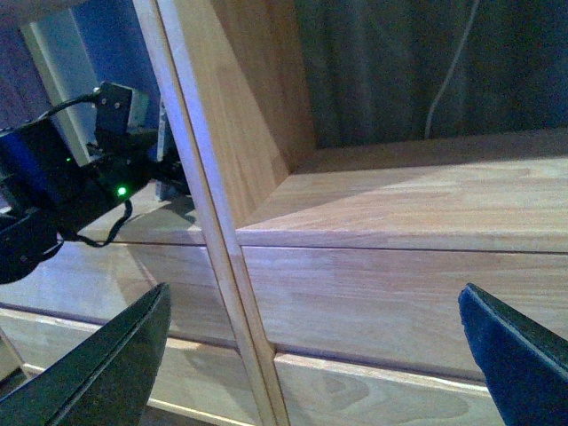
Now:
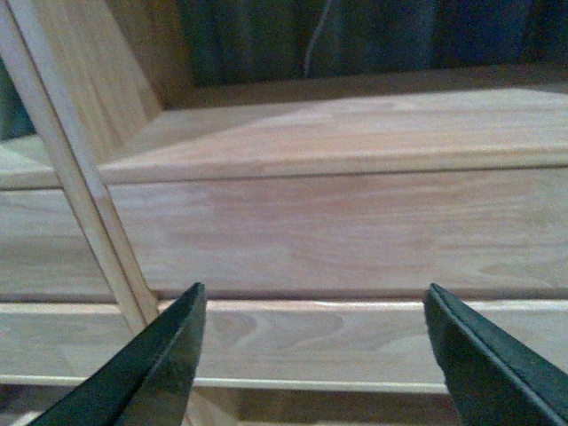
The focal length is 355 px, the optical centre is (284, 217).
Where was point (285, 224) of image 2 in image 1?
[406, 295]
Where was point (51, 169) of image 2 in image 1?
[200, 229]
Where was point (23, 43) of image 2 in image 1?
[193, 134]
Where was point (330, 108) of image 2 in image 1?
[455, 174]
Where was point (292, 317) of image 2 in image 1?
[408, 390]
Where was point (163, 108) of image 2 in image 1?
[290, 173]
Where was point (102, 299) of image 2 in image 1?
[226, 344]
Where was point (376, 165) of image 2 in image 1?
[512, 243]
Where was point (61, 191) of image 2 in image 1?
[205, 248]
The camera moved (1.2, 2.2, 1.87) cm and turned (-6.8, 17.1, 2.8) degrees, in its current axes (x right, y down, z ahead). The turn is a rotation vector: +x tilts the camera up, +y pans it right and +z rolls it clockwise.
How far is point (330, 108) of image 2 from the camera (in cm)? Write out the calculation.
In image 1: (455, 174)
Lens distortion: small
Without the rotation = (455, 174) rotated by (6.8, -17.1, -2.8) degrees = (337, 131)
Parallax in y = 131 - 108 = 23 px
Pixels from centre = 131 - 217 = -86 px
Depth = (focal length · move down - pixels from centre · move ahead) / parallax = (355 · 2.2 - (-86) · 1.87) / 23 = (781 - (-160.82)) / 23 = 941.82 / 23 = 40.9 cm
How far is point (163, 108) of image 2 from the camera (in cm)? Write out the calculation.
In image 1: (290, 173)
Lens distortion: small
Without the rotation = (290, 173) rotated by (6.8, -17.1, -2.8) degrees = (177, 129)
Parallax in y = 129 - 108 = 21 px
Pixels from centre = 129 - 217 = -88 px
Depth = (focal length · move down - pixels from centre · move ahead) / parallax = (355 · 2.2 - (-88) · 1.87) / 21 = (781 - (-164.56)) / 21 = 945.56 / 21 = 45.0 cm
